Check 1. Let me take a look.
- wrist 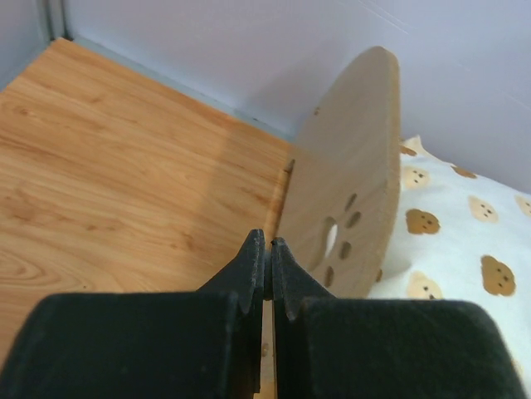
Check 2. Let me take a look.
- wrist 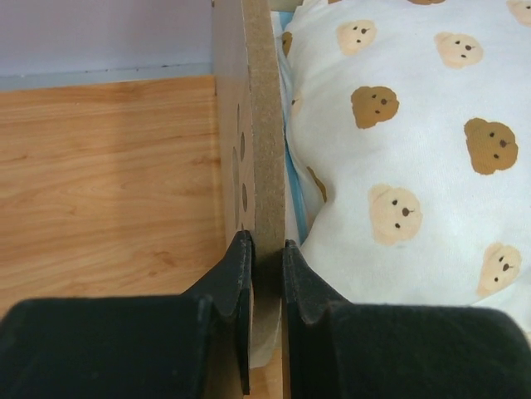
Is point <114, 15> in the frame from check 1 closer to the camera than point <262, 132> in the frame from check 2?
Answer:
No.
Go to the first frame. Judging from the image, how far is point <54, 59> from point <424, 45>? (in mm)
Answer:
526 millimetres.
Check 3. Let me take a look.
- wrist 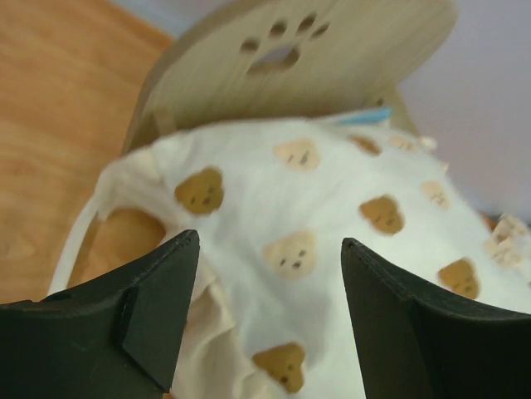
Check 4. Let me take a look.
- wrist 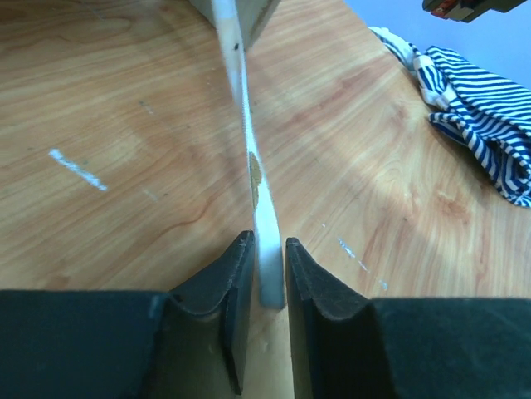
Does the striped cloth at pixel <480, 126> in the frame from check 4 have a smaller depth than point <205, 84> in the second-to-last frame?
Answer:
No.
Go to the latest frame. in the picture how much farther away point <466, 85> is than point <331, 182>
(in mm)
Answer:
149 millimetres.
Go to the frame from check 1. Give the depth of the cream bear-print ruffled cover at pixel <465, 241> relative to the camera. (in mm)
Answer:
316 millimetres.
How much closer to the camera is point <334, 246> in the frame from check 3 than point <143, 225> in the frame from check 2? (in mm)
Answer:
122 millimetres.
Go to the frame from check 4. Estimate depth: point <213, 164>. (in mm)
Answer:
170 millimetres.
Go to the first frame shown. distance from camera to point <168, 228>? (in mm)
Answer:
414 millimetres.
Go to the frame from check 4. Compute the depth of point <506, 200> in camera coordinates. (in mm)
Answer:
354 millimetres.
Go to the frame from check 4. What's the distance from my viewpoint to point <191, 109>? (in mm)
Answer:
180 millimetres.
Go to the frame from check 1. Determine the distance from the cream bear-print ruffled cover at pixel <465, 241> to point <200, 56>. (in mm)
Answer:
449 millimetres.
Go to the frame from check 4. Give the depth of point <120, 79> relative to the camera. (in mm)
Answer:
165 millimetres.
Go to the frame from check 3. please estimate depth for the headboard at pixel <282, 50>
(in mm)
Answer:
282 millimetres.
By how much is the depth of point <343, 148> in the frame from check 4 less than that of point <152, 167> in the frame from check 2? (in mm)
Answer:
144 millimetres.
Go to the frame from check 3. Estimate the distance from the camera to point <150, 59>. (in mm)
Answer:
427 millimetres.
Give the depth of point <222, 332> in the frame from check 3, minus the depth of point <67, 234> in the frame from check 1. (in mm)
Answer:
-124 millimetres.
